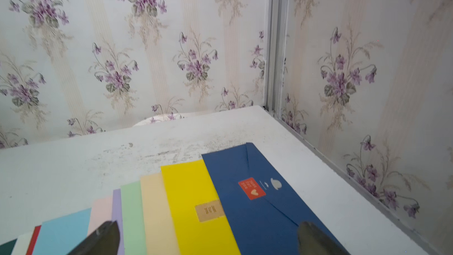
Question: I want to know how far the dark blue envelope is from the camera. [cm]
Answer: 24.1

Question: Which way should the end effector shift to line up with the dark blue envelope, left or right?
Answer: right

